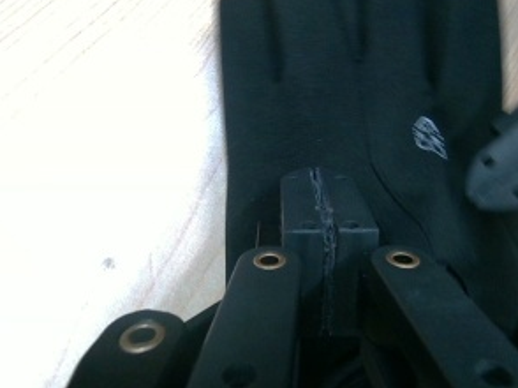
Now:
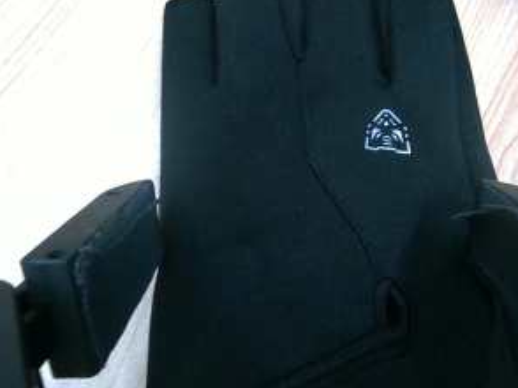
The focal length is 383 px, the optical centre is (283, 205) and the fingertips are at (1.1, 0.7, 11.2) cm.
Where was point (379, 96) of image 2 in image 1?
[427, 103]
